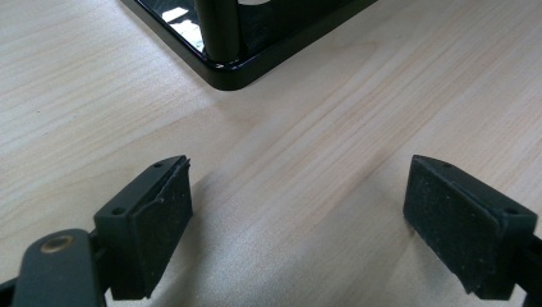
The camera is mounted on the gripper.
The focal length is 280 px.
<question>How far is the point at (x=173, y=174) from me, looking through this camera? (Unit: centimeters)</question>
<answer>The depth is 7.9 cm.</answer>
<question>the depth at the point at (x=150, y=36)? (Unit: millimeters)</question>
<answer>It's roughly 148 mm from the lens.</answer>
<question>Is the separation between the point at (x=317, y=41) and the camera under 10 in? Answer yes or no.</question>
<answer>yes</answer>
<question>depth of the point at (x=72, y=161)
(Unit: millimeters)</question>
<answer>112 mm from the camera.</answer>
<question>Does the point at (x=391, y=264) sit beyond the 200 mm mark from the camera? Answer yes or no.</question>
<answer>no</answer>
